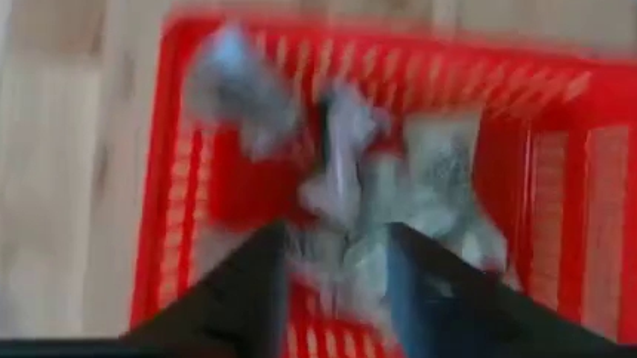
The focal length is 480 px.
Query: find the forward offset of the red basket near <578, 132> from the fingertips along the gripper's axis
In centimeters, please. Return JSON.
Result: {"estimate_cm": 6.8}
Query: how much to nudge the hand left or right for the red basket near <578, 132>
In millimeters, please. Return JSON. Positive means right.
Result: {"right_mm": 89}
